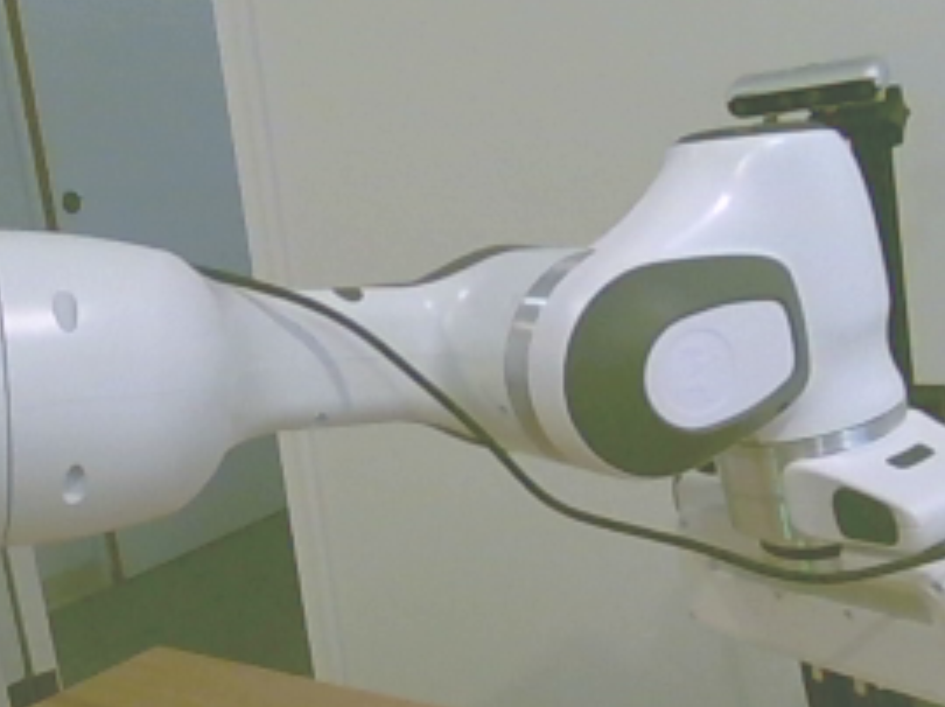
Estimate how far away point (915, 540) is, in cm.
54.9
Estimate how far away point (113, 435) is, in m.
0.44
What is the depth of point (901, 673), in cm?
60.5
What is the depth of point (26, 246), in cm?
44.9
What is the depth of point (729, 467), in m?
0.62
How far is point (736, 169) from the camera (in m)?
0.55
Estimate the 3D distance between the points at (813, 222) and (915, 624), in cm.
17.5
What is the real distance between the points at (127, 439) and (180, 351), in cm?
3.4
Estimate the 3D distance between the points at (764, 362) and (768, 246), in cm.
5.0
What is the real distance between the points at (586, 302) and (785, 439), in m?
0.12
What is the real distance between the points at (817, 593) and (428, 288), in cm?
22.6
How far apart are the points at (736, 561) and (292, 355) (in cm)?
25.3
